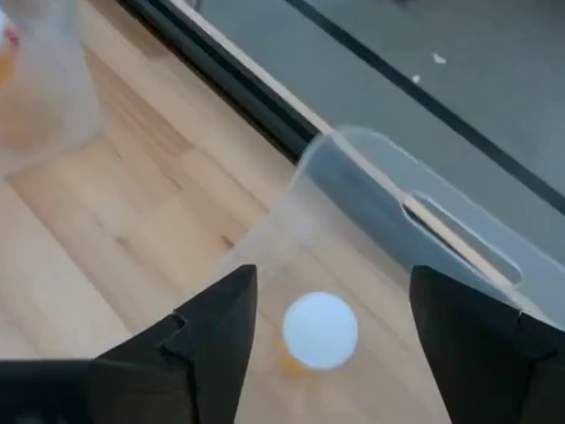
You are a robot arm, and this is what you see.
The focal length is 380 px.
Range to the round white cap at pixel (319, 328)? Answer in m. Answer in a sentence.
In camera coordinates, the round white cap at pixel (319, 328) has a depth of 0.124 metres.
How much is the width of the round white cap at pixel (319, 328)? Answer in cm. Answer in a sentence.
In reality, the round white cap at pixel (319, 328) is 2.5 centimetres wide.
